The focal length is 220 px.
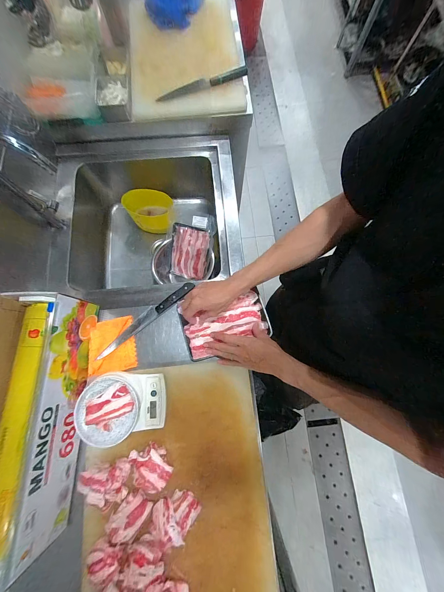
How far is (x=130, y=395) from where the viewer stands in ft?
1.584

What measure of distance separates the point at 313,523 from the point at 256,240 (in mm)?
1638

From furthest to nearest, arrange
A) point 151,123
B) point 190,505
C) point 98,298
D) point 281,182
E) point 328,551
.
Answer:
1. point 281,182
2. point 328,551
3. point 151,123
4. point 98,298
5. point 190,505

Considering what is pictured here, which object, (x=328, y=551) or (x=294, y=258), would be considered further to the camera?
(x=328, y=551)

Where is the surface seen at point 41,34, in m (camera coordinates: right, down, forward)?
(-0.380, -0.550, 0.462)

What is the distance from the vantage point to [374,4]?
1.572 metres

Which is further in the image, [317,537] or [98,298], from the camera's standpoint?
[317,537]

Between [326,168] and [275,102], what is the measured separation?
759mm

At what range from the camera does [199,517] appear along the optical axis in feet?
1.533

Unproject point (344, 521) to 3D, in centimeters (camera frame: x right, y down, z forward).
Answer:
(64.1, 117.8, 114.5)

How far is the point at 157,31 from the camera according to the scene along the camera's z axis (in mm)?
760

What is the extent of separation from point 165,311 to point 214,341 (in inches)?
6.30

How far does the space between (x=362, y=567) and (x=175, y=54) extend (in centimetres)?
240.4

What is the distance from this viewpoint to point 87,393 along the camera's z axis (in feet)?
1.593

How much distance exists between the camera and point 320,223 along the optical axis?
15.85 inches

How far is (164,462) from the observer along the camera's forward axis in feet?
1.573

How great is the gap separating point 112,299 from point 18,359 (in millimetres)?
254

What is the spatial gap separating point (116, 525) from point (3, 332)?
0.471 metres

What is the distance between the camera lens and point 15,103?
57.1 centimetres

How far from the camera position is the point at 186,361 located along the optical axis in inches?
22.53

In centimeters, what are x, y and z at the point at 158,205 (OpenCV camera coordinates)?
(-27.3, -38.6, 93.8)

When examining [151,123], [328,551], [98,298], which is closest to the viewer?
[98,298]
